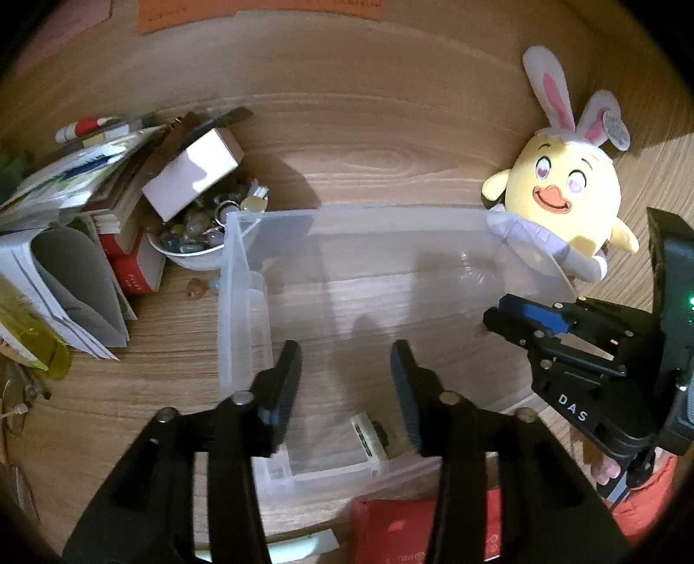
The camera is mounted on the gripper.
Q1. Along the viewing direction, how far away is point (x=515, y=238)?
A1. Around 0.234m.

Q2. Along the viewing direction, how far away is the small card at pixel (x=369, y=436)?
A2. Around 0.134m.

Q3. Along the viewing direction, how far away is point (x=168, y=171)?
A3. Around 0.144m.

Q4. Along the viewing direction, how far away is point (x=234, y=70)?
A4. Around 0.155m.

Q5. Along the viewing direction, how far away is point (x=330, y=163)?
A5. Around 0.255m.

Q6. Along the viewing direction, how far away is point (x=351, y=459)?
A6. Around 0.144m.

